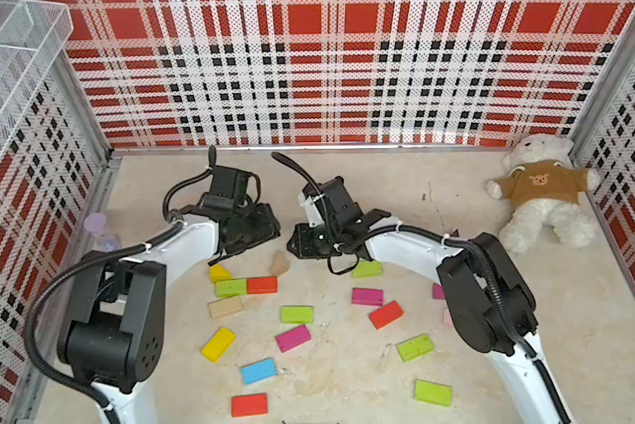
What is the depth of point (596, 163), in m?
1.196
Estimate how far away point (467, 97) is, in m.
1.190
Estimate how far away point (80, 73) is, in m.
1.103
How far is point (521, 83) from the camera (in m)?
1.150
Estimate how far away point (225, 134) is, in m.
1.276
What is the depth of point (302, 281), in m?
1.007
